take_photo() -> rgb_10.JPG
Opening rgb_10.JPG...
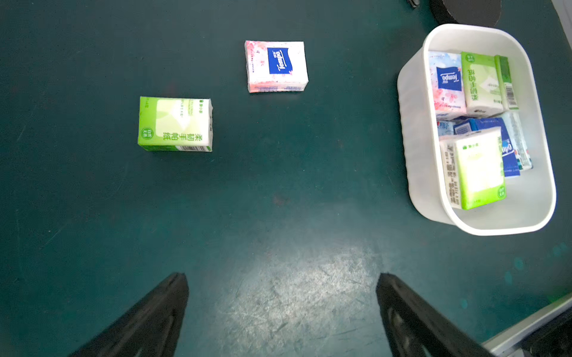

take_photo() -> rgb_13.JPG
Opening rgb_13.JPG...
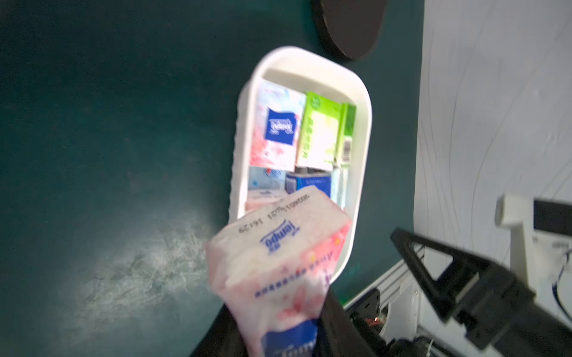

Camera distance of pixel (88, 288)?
17.8 centimetres
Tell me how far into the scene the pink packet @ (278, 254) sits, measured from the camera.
6.2 centimetres
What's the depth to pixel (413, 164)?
43.9 centimetres
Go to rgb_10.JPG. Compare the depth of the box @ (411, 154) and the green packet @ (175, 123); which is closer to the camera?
The green packet
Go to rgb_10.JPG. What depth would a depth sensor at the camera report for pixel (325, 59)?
28.3 centimetres
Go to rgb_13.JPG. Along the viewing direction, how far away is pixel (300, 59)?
18.1 centimetres
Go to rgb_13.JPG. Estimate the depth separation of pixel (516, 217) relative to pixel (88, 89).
4.8 centimetres
